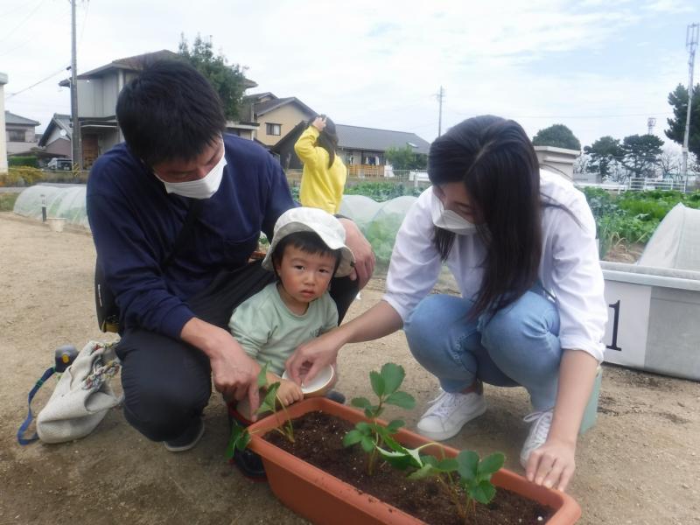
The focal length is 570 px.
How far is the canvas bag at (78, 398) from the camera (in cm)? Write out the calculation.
Endpoints: (115, 345), (41, 441)
Actual span ≈ 39.9 cm
Span in pixels = √((115 − 41)² + (441 − 345)²) = 121 px
Depth = focal length × actual span / span in pixels = 570 × 39.9 / 121 = 188.0 cm
